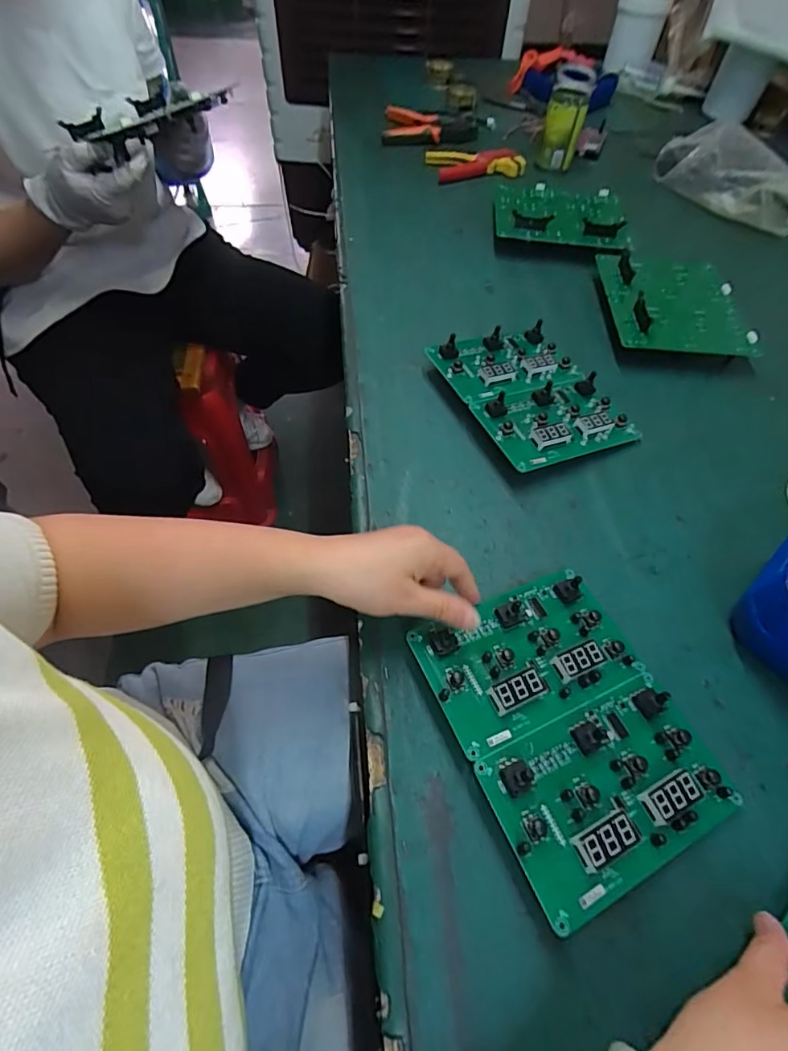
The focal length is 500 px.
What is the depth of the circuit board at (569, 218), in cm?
76.3
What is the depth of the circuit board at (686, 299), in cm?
65.2
